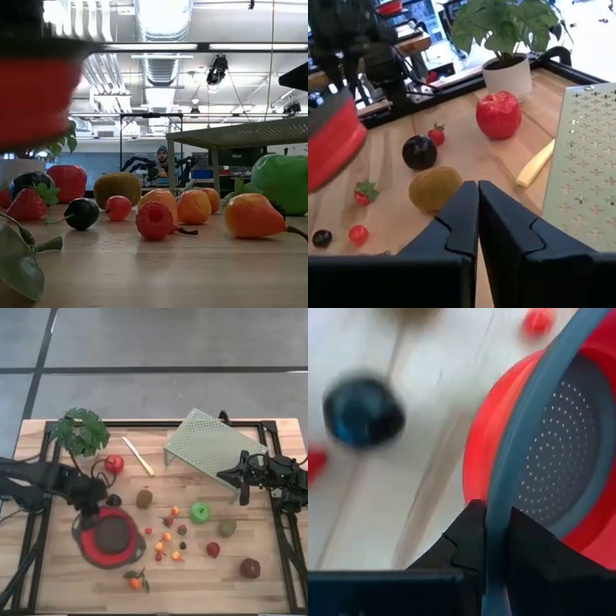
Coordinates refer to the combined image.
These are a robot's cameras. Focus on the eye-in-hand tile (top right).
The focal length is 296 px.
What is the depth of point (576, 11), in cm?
413.9
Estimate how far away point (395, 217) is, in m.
0.412
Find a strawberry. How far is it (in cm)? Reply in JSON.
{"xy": [364, 193], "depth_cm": 44.5}
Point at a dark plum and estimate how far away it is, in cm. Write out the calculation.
Position in the image: (418, 153)
Opposite edges: (402, 152), (436, 152)
Size in pixels = 436 - 402 = 34 px
Physical size ≈ 5.6 cm
Depth = focal length * physical size / size in pixels = 296 * 5.6 / 34 = 48.8 cm
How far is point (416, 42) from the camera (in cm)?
161.4
